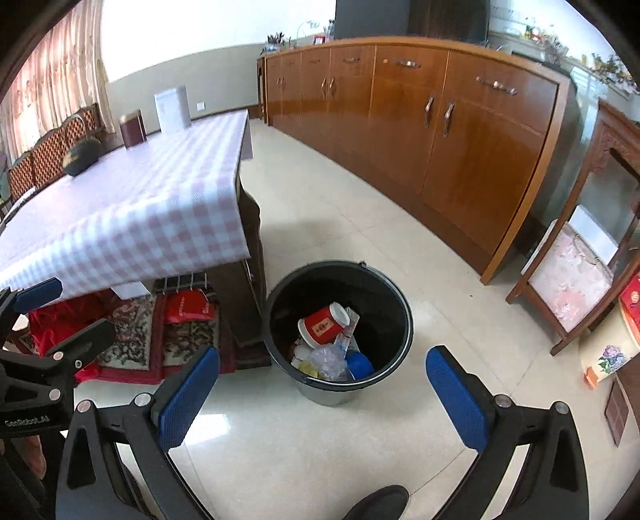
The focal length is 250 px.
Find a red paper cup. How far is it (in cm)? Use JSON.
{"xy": [319, 329], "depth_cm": 44.7}
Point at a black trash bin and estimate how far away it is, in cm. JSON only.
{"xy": [383, 335], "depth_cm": 47.0}
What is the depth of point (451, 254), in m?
0.85
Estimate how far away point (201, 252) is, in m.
0.28
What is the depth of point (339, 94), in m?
1.04
